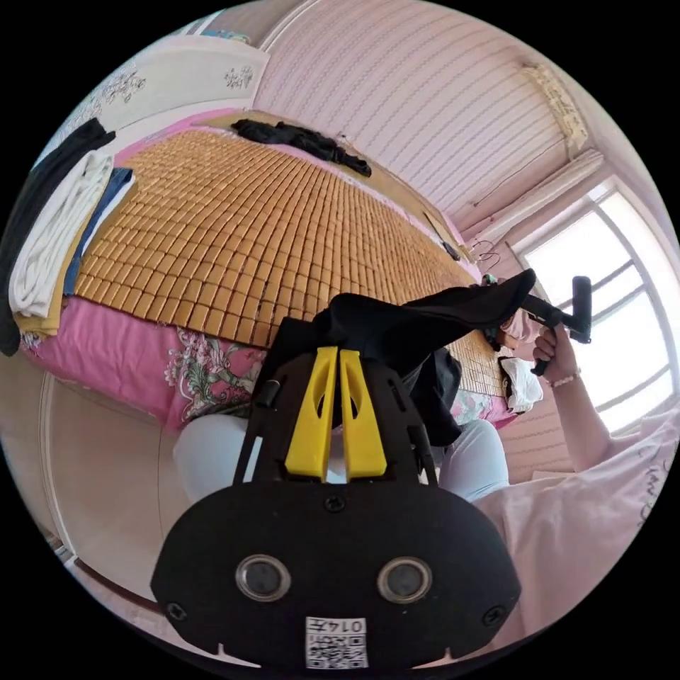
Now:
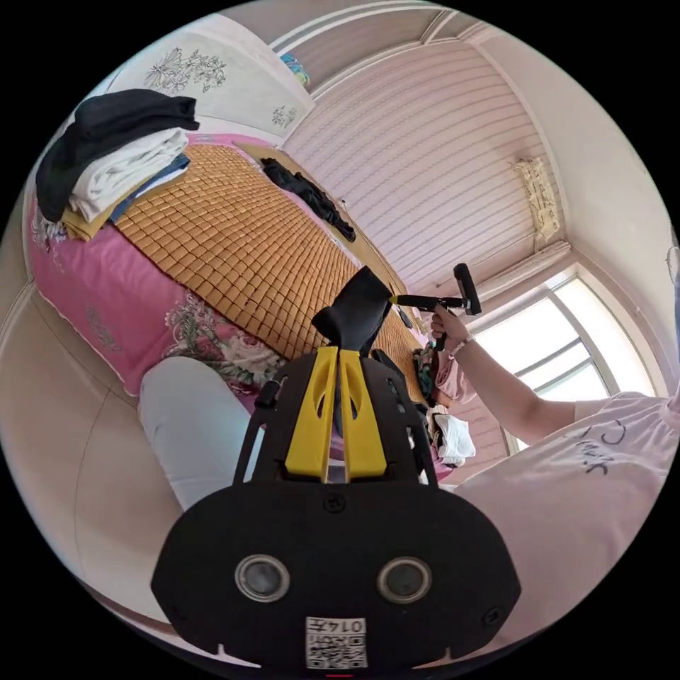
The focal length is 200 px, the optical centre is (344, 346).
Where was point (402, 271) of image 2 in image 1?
[433, 194]
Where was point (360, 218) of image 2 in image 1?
[369, 148]
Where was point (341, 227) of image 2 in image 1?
[352, 163]
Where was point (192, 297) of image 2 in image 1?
[186, 336]
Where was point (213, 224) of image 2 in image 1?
[188, 222]
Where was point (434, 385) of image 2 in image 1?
[499, 329]
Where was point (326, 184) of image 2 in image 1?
[318, 124]
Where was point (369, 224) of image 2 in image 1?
[381, 152]
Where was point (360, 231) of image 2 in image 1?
[373, 163]
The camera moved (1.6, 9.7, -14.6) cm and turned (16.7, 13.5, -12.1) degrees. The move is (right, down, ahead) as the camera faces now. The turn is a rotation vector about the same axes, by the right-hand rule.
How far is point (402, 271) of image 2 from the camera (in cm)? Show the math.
Match in image 1: (433, 194)
Lens distortion: too large to triangulate
Estimated depth ≈ 262.1 cm
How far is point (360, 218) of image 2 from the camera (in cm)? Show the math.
Match in image 1: (369, 148)
Lens distortion: too large to triangulate
Estimated depth ≈ 216.2 cm
